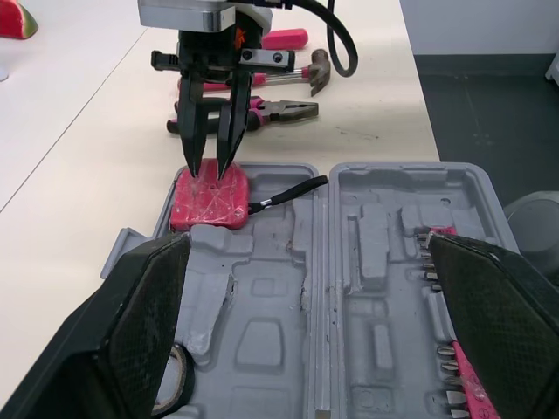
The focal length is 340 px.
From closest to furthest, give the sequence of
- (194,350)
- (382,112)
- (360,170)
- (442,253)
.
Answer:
(442,253) → (194,350) → (360,170) → (382,112)

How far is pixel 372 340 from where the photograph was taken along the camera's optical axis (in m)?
0.20

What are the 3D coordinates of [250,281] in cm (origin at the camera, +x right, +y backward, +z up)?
(-2.0, -23.7, -5.0)

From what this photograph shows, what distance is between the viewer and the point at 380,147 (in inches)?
12.66

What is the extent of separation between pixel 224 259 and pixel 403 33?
40.4cm

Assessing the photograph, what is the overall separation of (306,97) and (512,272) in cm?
34.5

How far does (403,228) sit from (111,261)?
197mm

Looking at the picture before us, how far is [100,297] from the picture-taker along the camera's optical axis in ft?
0.21

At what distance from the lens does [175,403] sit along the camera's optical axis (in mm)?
181

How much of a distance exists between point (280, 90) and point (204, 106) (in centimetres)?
17.4

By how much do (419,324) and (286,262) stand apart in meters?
0.09

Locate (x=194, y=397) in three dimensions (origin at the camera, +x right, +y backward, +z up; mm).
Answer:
(-48, -192, -106)

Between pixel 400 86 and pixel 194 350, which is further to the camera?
pixel 400 86

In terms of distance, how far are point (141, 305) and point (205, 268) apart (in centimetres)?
17.8

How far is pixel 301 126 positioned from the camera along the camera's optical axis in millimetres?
352

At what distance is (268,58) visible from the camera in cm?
21.6

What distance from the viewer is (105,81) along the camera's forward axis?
0.45 meters

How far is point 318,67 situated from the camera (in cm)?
39.3

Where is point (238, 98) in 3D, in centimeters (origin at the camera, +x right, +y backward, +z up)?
(-2.8, -23.1, 7.5)

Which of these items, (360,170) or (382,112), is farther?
(382,112)

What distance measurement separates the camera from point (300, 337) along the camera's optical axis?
0.21m

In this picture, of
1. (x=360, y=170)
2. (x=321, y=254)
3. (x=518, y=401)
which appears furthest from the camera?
(x=360, y=170)

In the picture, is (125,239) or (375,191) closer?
(125,239)
